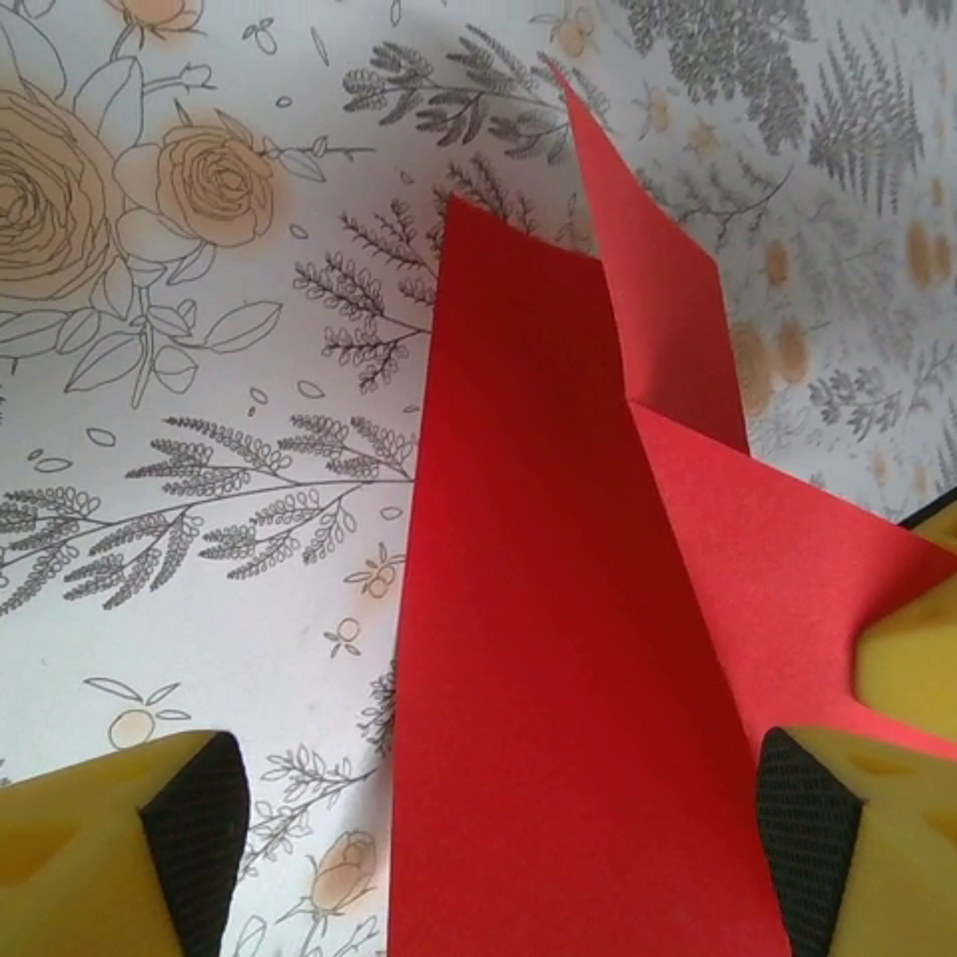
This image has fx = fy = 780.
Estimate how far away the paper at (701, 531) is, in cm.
17.8
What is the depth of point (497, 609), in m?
0.201
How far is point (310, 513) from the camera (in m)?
0.181
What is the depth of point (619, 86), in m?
0.264
